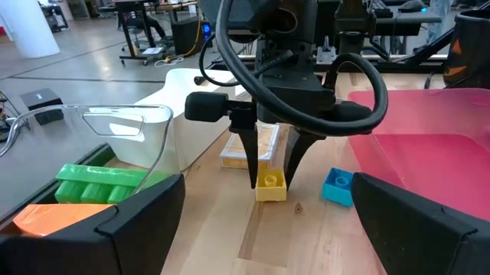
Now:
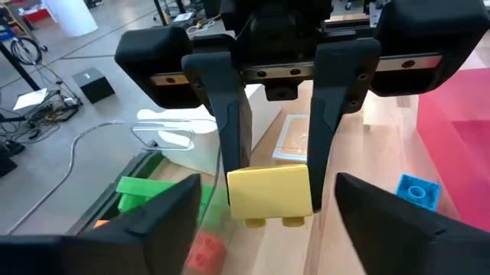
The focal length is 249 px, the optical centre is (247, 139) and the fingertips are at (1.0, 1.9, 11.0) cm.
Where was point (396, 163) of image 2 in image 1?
[329, 161]
